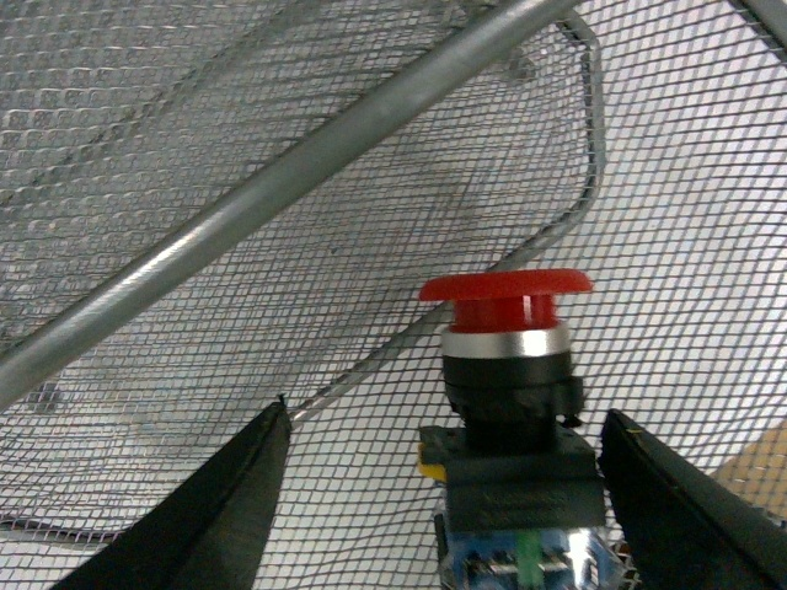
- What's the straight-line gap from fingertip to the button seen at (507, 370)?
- It measures 0.7 inches.
